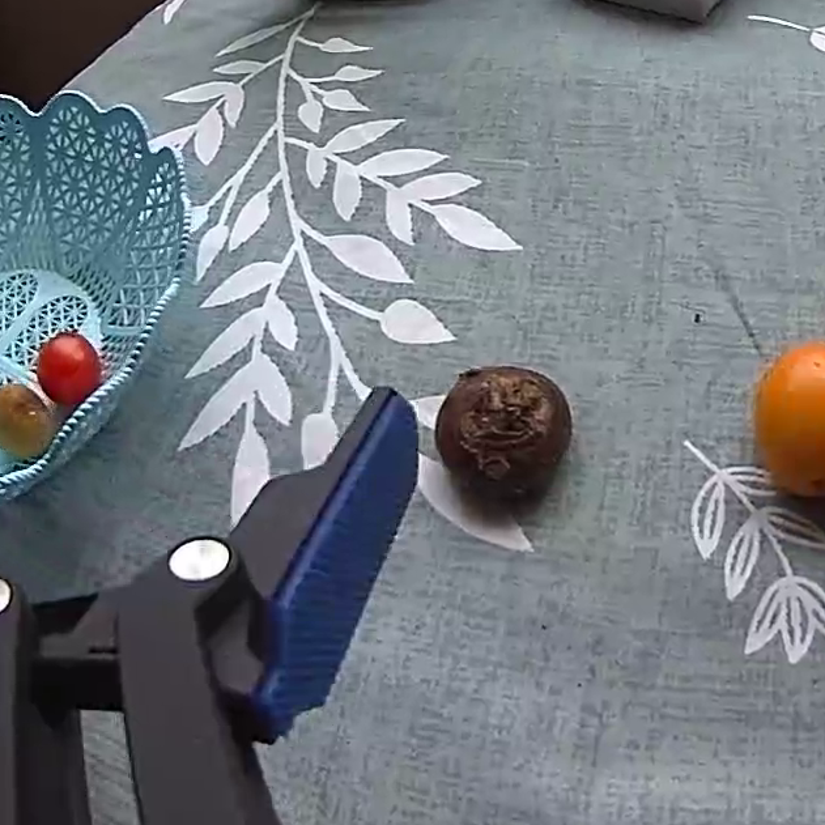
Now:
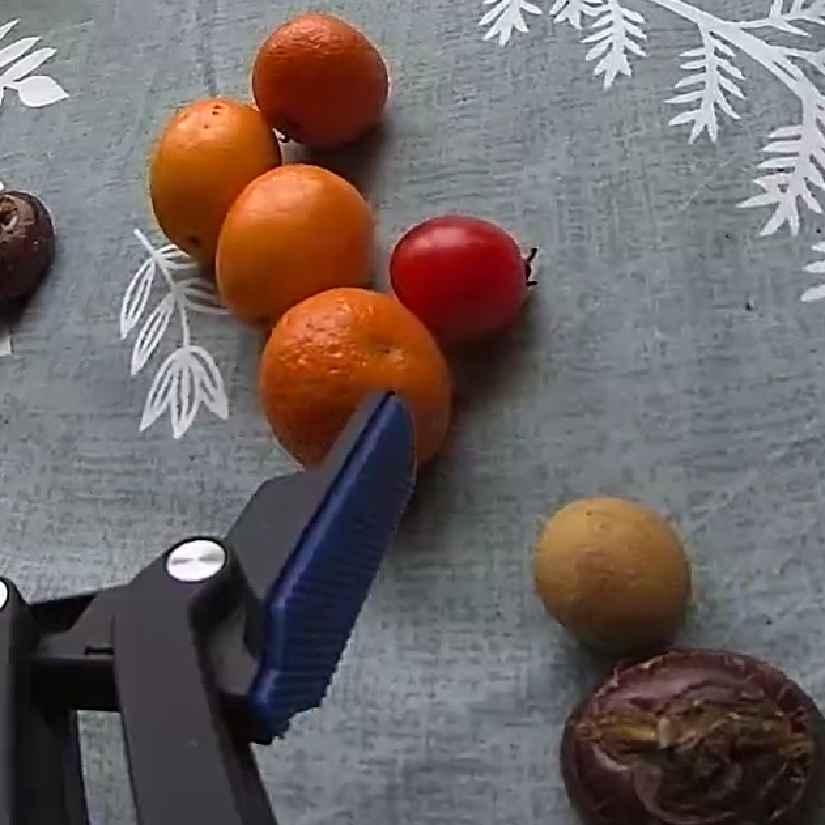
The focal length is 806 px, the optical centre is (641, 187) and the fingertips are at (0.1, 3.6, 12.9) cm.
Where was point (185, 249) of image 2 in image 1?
[776, 479]
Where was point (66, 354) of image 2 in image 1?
[624, 566]
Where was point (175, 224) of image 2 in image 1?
[809, 466]
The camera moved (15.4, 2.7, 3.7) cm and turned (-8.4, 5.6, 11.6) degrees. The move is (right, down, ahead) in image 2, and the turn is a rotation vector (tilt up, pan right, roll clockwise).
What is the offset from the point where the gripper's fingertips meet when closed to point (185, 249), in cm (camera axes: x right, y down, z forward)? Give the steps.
Match in image 1: (776, 479)
Lens distortion: too large to triangulate
Estimated depth ≈ 18.7 cm
Right of the camera ≈ -12.0 cm
Down from the camera ≈ 1.6 cm
From the fingertips = (right, down, depth) - fingertips = (-12.0, 1.6, 18.7) - (0.1, 3.6, 12.9) = (-12.1, -2.0, 5.8) cm
Between the fingers? no
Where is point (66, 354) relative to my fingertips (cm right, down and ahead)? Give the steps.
Match in image 1: (624, 566)
Lens distortion: too large to triangulate
Estimated depth ≈ 17.9 cm
Right of the camera ≈ -16.0 cm
Down from the camera ≈ 4.7 cm
From the fingertips = (right, down, depth) - fingertips = (-16.0, 4.7, 17.9) - (0.1, 3.6, 12.9) = (-16.1, 1.1, 5.0) cm
Between the fingers? no
